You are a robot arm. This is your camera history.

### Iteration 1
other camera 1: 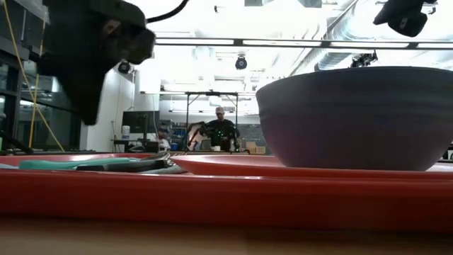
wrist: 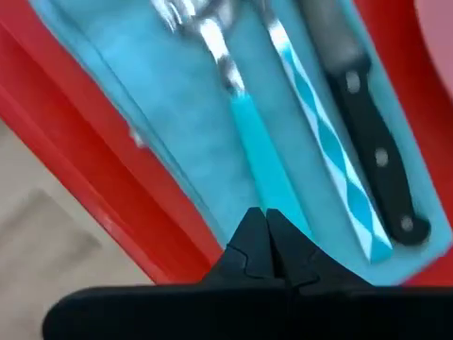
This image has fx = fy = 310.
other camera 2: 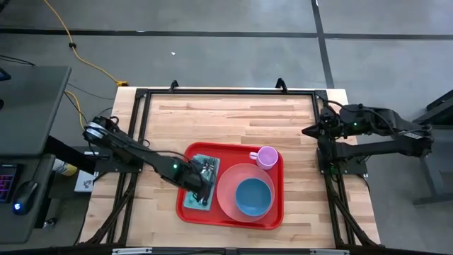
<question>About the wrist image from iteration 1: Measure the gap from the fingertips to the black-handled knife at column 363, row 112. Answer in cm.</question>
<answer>8.8 cm</answer>

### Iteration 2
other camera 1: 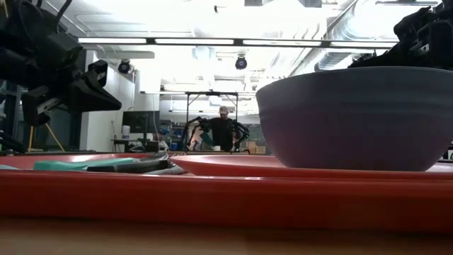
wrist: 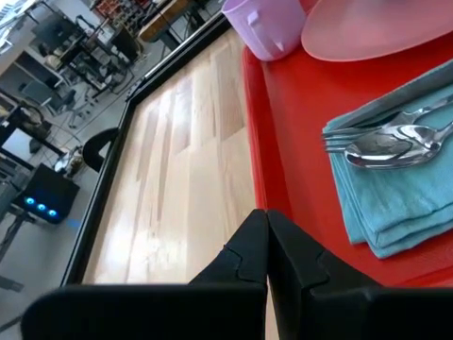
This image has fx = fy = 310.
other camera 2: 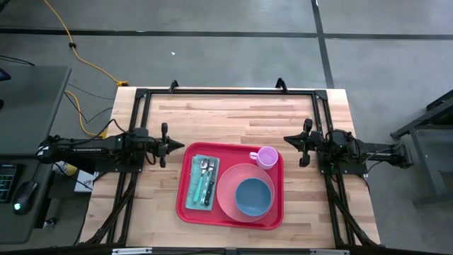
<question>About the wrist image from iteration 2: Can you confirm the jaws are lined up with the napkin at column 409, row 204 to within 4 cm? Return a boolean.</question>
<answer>false</answer>
